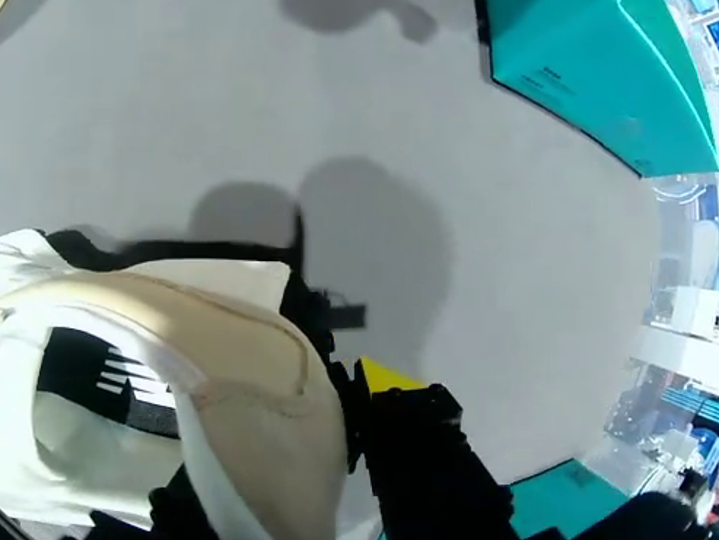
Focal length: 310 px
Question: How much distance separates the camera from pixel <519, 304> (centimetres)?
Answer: about 23.7 centimetres

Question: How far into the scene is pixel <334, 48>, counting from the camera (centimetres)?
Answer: about 17.8 centimetres

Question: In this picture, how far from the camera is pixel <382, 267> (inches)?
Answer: about 8.0 inches

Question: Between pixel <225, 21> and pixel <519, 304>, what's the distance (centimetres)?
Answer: about 32.3 centimetres

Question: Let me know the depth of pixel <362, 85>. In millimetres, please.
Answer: about 186 millimetres

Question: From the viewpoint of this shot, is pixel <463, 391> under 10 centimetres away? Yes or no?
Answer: no

